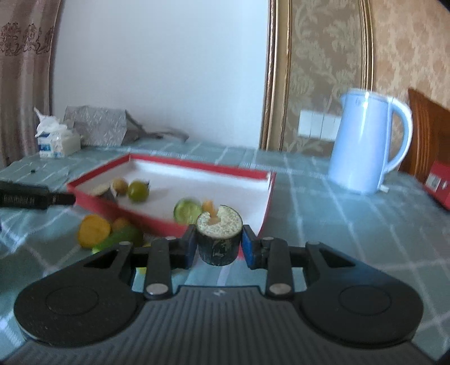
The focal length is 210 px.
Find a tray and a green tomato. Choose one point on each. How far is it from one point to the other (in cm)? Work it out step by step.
Tray: pixel (246, 190), depth: about 37.6 cm
Green tomato: pixel (138, 189), depth: about 30.9 cm
Gap across the image: about 17.4 cm
Depth gap = 37.6 - 30.9 = 6.7 cm
Distance = sqrt(gap across the image^2 + depth gap^2) = sqrt(17.4^2 + 6.7^2) = 18.6 cm
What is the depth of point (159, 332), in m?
0.038
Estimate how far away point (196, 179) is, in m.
0.412
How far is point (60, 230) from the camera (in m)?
0.231
